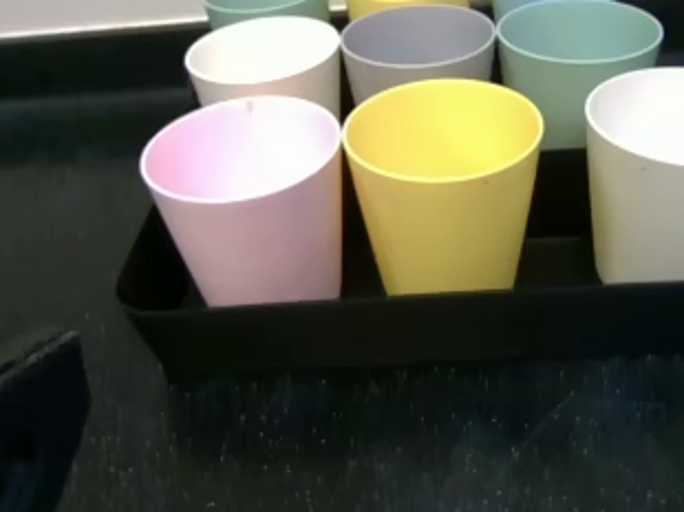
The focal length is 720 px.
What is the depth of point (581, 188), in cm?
34.1
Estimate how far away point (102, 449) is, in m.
0.274
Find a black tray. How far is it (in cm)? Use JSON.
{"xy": [568, 316], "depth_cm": 27.9}
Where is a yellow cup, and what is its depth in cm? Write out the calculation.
Position in the image: (440, 133)
Edges: (440, 79), (452, 289)
Apparent span = √((452 - 440)² + (289 - 79)²) = 210 px
True span ≈ 9.3 cm
Depth = focal length × true span / apparent span = 720 × 9.3 / 210 = 31.9 cm
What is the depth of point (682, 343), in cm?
29.1
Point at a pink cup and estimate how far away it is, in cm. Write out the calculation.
Position in the image: (239, 164)
Edges: (238, 101), (247, 304)
Apparent span = √((247 - 238)² + (304 - 101)²) = 203 px
True span ≈ 8.8 cm
Depth = focal length × true span / apparent span = 720 × 8.8 / 203 = 31.2 cm
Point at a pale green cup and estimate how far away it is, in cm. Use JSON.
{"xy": [576, 40], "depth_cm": 39.2}
